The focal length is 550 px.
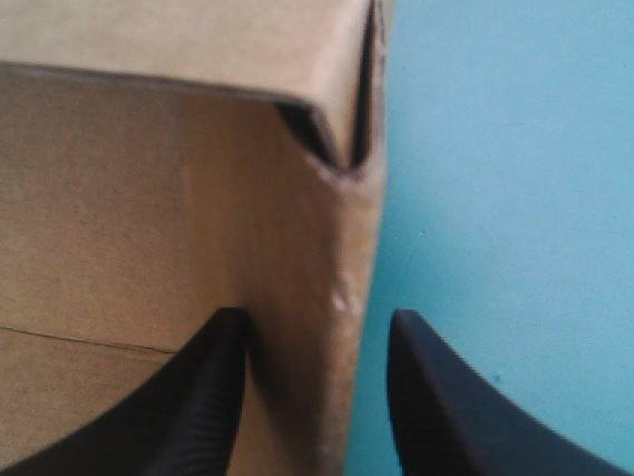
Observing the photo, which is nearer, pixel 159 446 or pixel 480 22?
pixel 159 446

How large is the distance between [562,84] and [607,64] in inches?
0.76

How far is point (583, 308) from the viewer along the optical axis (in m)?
0.229

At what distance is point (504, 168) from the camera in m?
0.228

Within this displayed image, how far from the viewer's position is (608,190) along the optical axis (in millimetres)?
226

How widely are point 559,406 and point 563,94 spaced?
127 millimetres

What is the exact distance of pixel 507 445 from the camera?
2.89 inches

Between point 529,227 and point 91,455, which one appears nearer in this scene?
point 91,455

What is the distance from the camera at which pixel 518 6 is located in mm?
224

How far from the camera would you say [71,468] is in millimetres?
65

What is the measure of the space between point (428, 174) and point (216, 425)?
159 mm

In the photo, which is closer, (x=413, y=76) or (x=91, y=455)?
(x=91, y=455)

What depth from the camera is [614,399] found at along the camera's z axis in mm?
231

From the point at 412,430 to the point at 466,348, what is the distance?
13.8cm

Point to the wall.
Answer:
(302, 242)

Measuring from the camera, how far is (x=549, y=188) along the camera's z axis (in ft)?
0.746

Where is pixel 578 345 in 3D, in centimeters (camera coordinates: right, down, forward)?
(10.6, 4.3, 23.0)

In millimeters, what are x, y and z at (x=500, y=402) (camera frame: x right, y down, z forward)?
(28, 25, 85)
